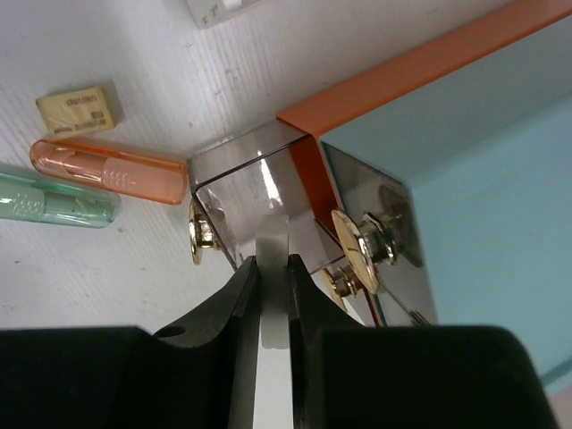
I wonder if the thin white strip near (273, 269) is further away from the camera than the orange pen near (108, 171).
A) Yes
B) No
B
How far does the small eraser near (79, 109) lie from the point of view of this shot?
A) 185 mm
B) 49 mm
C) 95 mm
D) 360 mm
A
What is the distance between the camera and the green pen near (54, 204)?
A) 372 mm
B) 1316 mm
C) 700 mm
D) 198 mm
D
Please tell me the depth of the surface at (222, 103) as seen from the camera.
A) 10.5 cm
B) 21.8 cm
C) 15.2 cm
B
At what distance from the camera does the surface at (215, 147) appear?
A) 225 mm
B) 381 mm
A
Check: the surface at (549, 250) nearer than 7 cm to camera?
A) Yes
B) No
B
